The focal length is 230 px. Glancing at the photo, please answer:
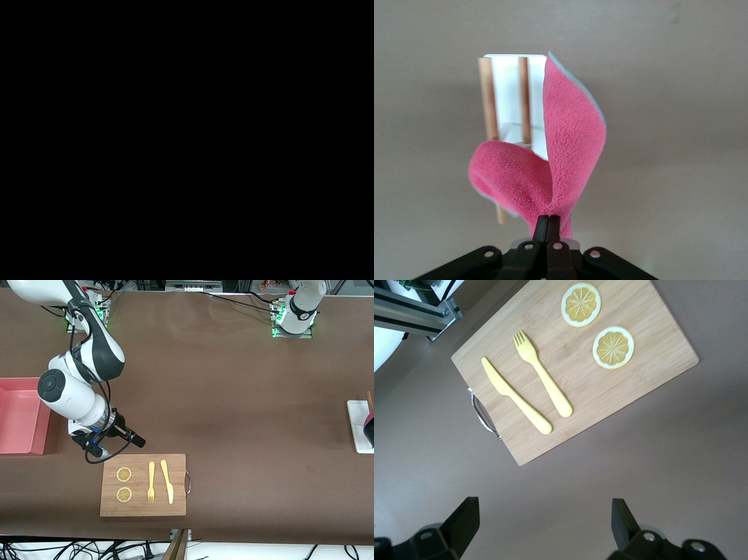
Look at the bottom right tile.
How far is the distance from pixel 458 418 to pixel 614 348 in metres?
0.322

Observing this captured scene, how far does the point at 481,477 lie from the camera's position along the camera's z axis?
45.8 centimetres

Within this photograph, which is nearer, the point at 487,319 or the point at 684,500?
the point at 684,500

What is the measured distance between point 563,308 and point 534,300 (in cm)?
5.0

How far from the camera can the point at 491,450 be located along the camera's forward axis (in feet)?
1.440

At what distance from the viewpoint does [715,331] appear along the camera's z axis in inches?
11.80

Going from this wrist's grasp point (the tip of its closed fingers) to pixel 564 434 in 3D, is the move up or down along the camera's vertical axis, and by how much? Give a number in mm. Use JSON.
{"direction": "up", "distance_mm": 37}

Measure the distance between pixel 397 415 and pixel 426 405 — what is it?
0.088 metres

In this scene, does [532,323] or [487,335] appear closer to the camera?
[532,323]

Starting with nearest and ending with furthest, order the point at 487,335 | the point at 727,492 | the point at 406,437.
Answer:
the point at 727,492 → the point at 487,335 → the point at 406,437

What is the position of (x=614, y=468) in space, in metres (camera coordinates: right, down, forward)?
(0.086, 0.079, 0.376)

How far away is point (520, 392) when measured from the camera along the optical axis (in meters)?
0.385

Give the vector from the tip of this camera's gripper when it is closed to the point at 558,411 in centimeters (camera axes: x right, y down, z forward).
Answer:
(0.4, -7.5, 20.9)

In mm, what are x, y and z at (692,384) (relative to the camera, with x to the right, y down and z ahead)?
(185, -53, 320)

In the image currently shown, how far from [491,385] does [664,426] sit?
296 mm

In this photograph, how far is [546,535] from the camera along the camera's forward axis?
0.440 meters

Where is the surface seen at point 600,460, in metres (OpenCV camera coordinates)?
(0.064, 0.067, 0.380)

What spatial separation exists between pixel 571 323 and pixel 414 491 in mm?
511

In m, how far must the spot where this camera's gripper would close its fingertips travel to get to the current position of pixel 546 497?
0.273

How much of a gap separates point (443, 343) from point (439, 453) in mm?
227

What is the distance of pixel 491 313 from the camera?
1.267 feet

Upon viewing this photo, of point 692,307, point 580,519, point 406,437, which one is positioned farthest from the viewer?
point 406,437

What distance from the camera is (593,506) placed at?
1.311ft

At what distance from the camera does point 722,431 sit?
320mm

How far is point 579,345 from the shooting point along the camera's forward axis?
0.341 meters

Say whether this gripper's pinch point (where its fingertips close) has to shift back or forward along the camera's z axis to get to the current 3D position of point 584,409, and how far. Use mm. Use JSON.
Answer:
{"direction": "forward", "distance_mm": 196}
